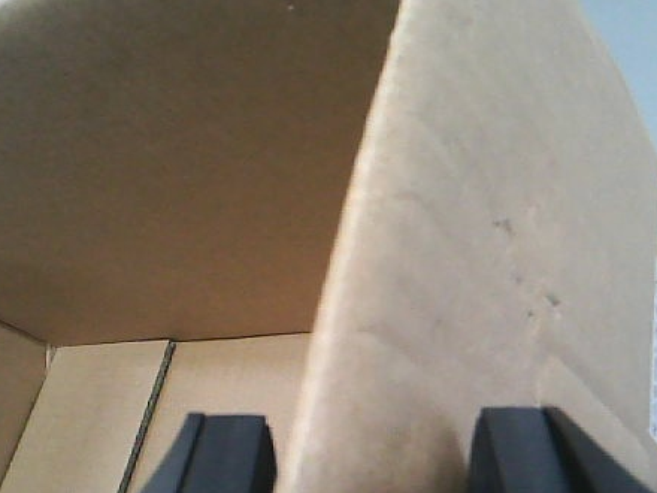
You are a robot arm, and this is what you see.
Between the surface at (184, 372) and the surface at (575, 359), which is nearer the lens? Answer in a sentence.
=> When the surface at (575, 359) and the surface at (184, 372) are compared by distance to the camera, the closer is the surface at (575, 359).
Checking: how far is the surface at (39, 81) from the surface at (601, 268), in cm? Round it. Answer in a sentence.
=> The distance from the surface at (39, 81) to the surface at (601, 268) is 17 centimetres.
28 centimetres — is the surface at (76, 39) closer than that to the camera?
=> yes
